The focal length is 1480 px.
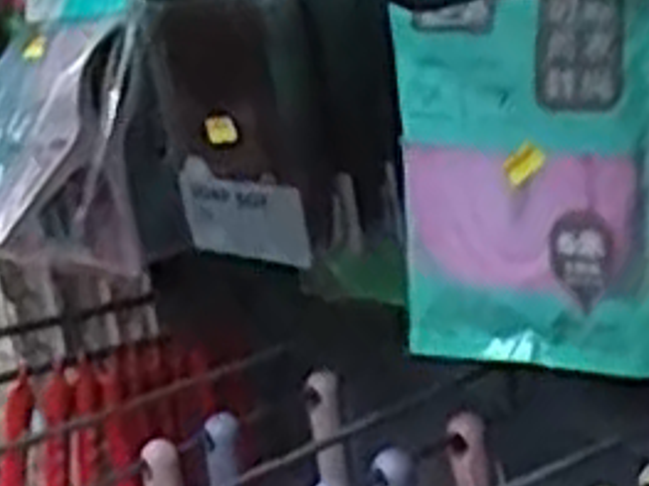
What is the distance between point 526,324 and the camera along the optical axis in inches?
28.68

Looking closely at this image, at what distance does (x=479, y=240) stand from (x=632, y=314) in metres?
0.078

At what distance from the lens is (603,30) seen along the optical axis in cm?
66.5

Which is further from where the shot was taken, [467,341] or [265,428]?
[265,428]

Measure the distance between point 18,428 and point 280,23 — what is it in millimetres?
403

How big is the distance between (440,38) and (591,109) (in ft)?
0.273

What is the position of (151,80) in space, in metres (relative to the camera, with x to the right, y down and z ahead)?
(-0.094, -0.088, 0.807)

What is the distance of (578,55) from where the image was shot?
26.38 inches

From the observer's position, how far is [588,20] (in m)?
0.668

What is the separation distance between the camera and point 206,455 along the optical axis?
884mm

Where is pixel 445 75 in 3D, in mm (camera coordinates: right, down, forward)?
(56, -79, 712)

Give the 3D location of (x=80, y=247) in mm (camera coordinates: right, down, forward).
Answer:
(-137, 3, 826)

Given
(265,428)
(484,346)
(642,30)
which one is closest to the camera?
(642,30)

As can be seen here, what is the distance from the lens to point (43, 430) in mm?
990

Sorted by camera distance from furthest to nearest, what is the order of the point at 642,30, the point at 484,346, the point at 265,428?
1. the point at 265,428
2. the point at 484,346
3. the point at 642,30

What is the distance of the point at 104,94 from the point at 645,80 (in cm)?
29.5

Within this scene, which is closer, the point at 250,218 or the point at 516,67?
the point at 516,67

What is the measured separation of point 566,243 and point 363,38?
140mm

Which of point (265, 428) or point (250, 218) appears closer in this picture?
point (250, 218)

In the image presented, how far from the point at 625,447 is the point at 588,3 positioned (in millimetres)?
228

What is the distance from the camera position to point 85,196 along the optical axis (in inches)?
32.37

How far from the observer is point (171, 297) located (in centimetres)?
113.0

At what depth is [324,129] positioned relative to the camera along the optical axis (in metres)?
0.749
